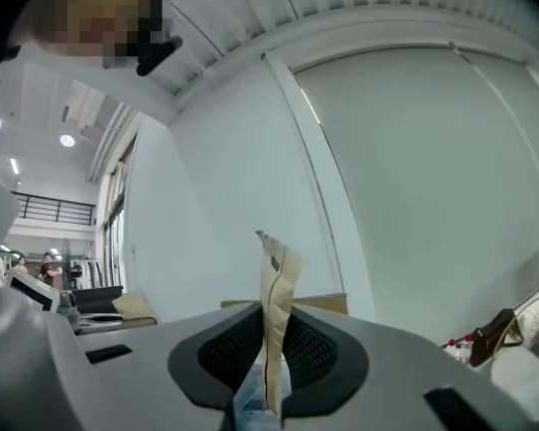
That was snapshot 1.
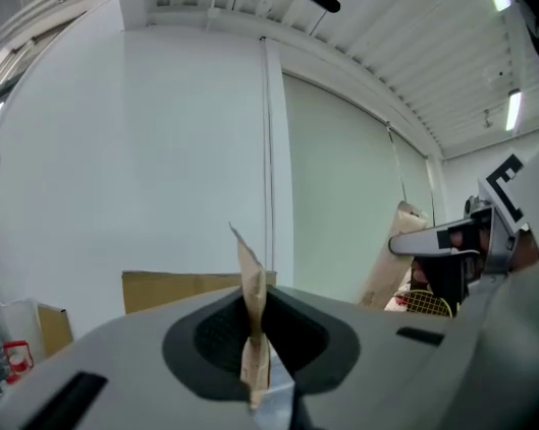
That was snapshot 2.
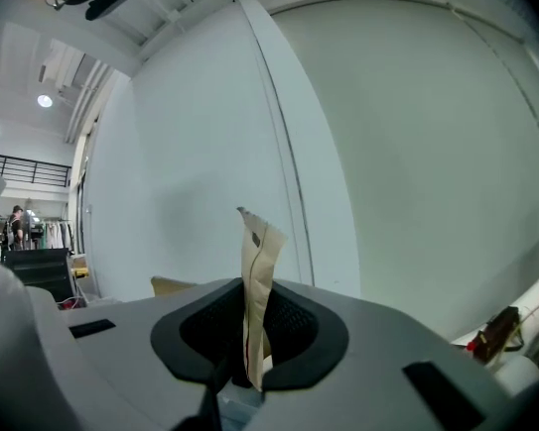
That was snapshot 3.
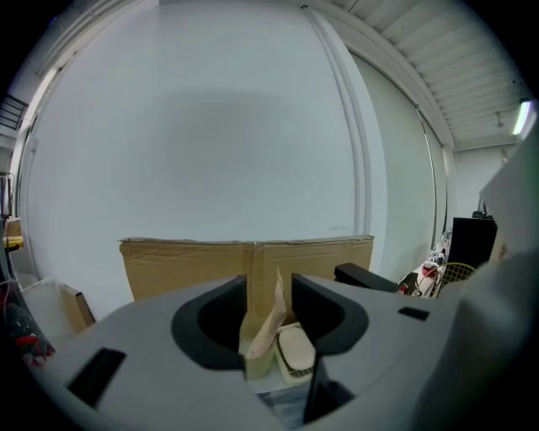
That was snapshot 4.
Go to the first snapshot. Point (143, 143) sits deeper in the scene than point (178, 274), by 852 millimeters.
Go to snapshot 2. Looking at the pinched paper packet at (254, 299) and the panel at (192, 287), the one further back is the panel.
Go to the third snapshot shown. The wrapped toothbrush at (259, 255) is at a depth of 86 millimeters.
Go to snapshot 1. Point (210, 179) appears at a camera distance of 929 millimeters.
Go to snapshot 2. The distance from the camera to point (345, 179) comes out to 1125 millimeters.
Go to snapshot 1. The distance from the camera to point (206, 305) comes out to 806 millimeters.
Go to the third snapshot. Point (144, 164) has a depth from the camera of 545 millimeters.
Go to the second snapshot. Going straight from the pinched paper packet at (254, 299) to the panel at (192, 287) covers 547 millimeters.
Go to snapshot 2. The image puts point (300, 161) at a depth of 972 millimeters.
